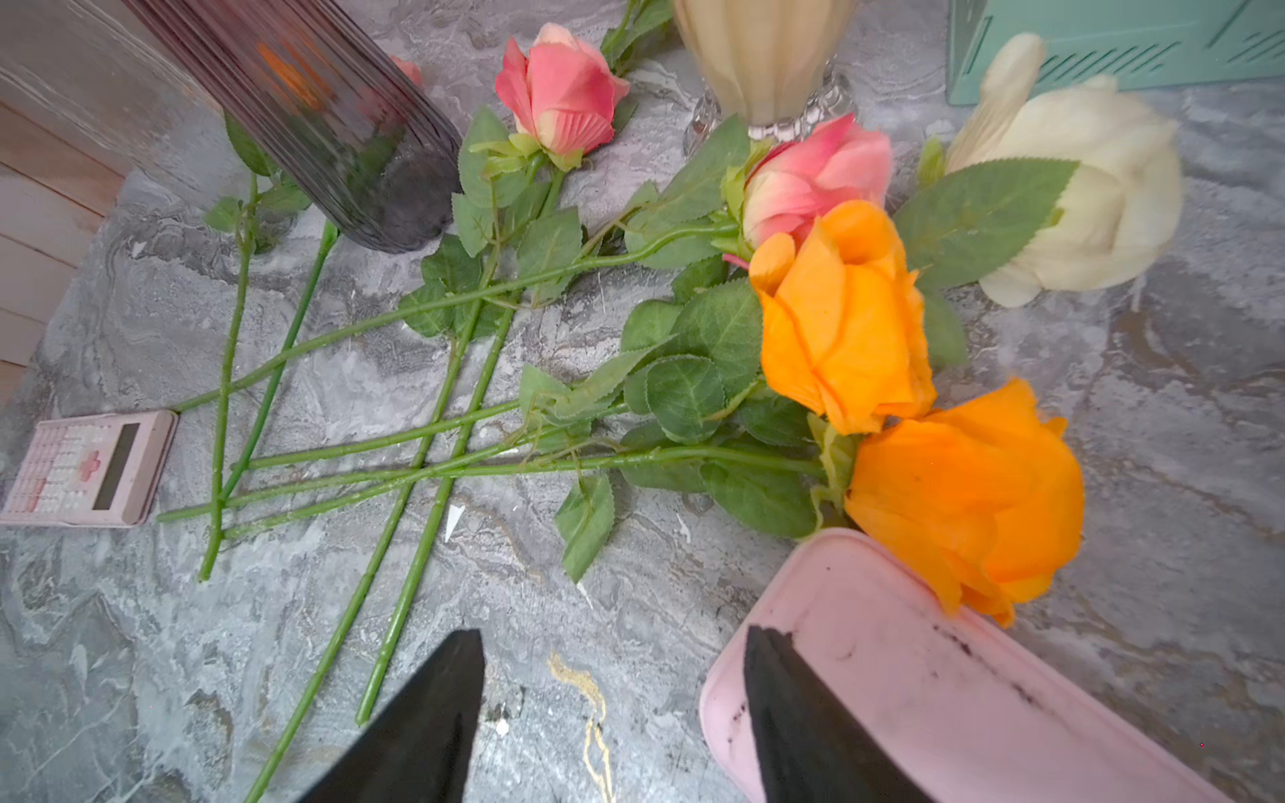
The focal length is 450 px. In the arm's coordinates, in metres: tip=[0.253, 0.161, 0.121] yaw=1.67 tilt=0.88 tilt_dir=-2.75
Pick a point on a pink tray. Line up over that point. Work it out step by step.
Pink tray: pixel (979, 721)
Going straight down, the gripper lands at: (704, 617)
Offset right in the image ≈ 0.085 m
Offset up in the image ≈ -0.022 m
Image right, in the arm's axes = (cos(yaw), sin(yaw)) = (cos(1.67), sin(1.67)) = (-0.099, 0.995)
Image up, in the arm's axes = (-sin(yaw), cos(yaw)) = (-0.995, -0.099)
Move = offset right × image right + offset up × image up = 0.085 × (-0.099, 0.995) + (-0.022) × (-0.995, -0.099) = (0.013, 0.087) m
Goal = tip + move = (0.253, 0.161) + (0.013, 0.087) = (0.266, 0.248) m
Distance to move = √(0.013² + 0.087²) = 0.088 m
Lined up to begin with (within 0.02 m)? 0.088 ≥ 0.02, so no
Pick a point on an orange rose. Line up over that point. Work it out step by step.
Orange rose: pixel (966, 492)
Going straight down, the gripper lands at: (704, 617)
Offset right in the image ≈ 0.086 m
Offset up in the image ≈ 0.037 m
Image right, in the arm's axes = (cos(yaw), sin(yaw)) = (cos(1.67), sin(1.67)) = (-0.099, 0.995)
Image up, in the arm's axes = (-sin(yaw), cos(yaw)) = (-0.995, -0.099)
Move = offset right × image right + offset up × image up = 0.086 × (-0.099, 0.995) + 0.037 × (-0.995, -0.099) = (-0.045, 0.082) m
Goal = tip + move = (0.253, 0.161) + (-0.045, 0.082) = (0.208, 0.243) m
Distance to move = √((-0.045)² + 0.082²) = 0.094 m
Lined up to begin with (within 0.02 m)? 0.094 ≥ 0.02, so no
